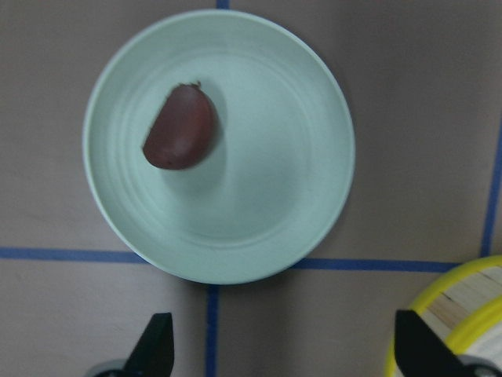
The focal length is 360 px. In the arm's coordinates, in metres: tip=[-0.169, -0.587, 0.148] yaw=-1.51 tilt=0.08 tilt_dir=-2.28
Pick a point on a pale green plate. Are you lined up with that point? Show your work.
Pale green plate: at (232, 219)
Going straight down, the gripper lands at: (258, 231)
Gap right in the picture ≈ -0.021 m
Gap up in the picture ≈ 0.011 m
Picture right, in the arm's axes = (cos(yaw), sin(yaw)) = (cos(-1.51), sin(-1.51)) = (0.061, -0.998)
Picture up, in the arm's axes = (-sin(yaw), cos(yaw)) = (0.998, 0.061)
Move = gap right · picture right + gap up · picture up = -0.021 · (0.061, -0.998) + 0.011 · (0.998, 0.061) = (0.010, 0.022) m
Target = tip + move = (-0.169, -0.587) + (0.010, 0.022) = (-0.159, -0.565) m
Length of the move = √(0.010² + 0.022²) = 0.024 m
Lined up (within 0.02 m)? 0.024 ≥ 0.02, so no
